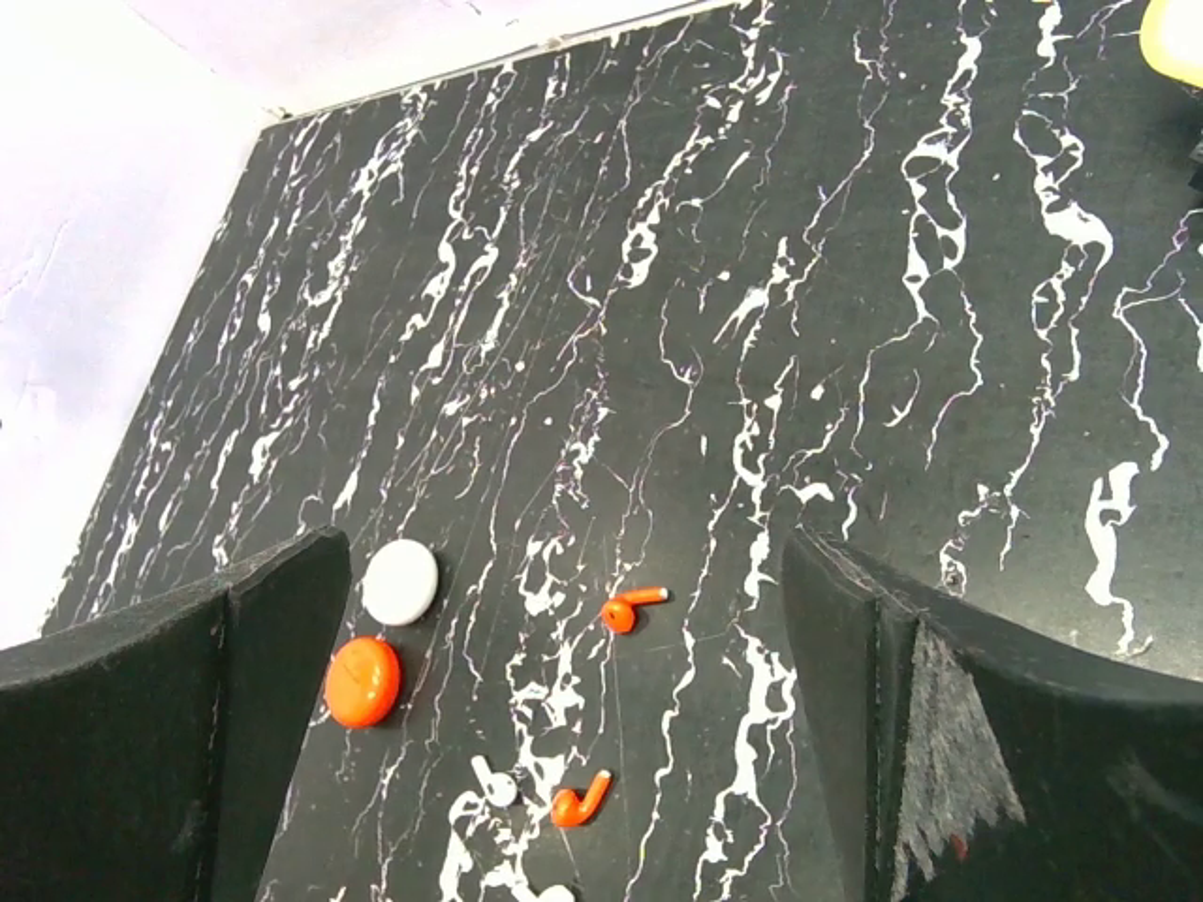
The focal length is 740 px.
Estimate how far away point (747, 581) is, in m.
0.327
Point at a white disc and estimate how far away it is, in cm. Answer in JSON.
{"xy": [403, 572], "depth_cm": 42.7}
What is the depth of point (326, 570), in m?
0.135
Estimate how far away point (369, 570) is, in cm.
43.8
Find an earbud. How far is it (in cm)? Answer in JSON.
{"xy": [570, 812], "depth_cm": 32.6}
